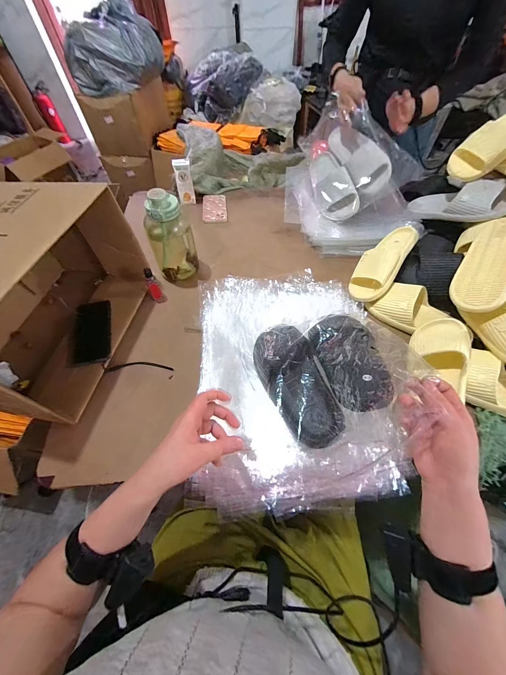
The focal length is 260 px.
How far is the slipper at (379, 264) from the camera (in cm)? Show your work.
Edge pixels: (408, 225), (362, 303)
Physical size across the view ≈ 23.0 cm
Apparent size = sqrt((408 - 362)^2 + (303 - 225)^2) = 91 px
Depth = focal length * physical size / apparent size = 260 * 23.0 / 91 = 65.7 cm
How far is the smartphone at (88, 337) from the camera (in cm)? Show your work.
Edge pixels: (90, 302), (90, 365)
Physical size across the view ≈ 14.0 cm
Apparent size = 365 - 302 = 63 px
Depth = focal length * physical size / apparent size = 260 * 14.0 / 63 = 57.8 cm
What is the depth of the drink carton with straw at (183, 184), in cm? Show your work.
Edge pixels: (179, 158), (188, 204)
Physical size across the view ≈ 15.8 cm
Apparent size = sqrt((188 - 179)^2 + (204 - 158)^2) = 47 px
Depth = focal length * physical size / apparent size = 260 * 15.8 / 47 = 87.4 cm
